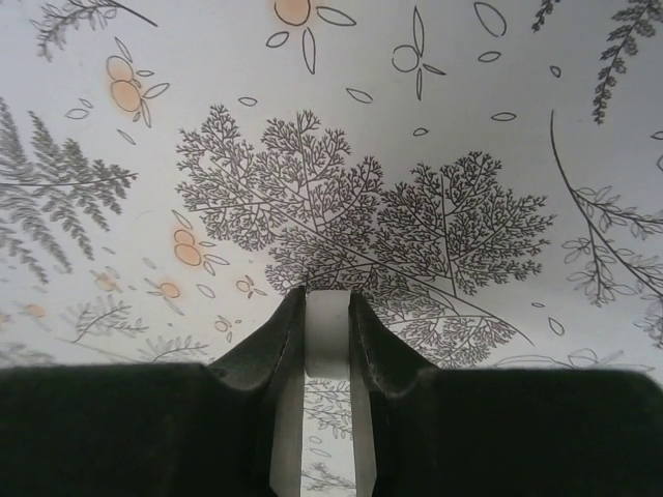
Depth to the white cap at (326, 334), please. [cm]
The depth is 13.3 cm.
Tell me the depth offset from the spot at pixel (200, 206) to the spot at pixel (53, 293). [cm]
Depth difference is 4.9 cm.
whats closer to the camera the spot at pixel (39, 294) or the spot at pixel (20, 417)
The closer one is the spot at pixel (20, 417).
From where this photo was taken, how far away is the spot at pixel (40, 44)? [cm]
Roughly 12.4 cm from the viewpoint.
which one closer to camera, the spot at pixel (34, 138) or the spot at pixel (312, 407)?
The spot at pixel (34, 138) is in front.
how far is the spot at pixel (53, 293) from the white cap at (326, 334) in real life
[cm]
My estimate is 14.5 cm.
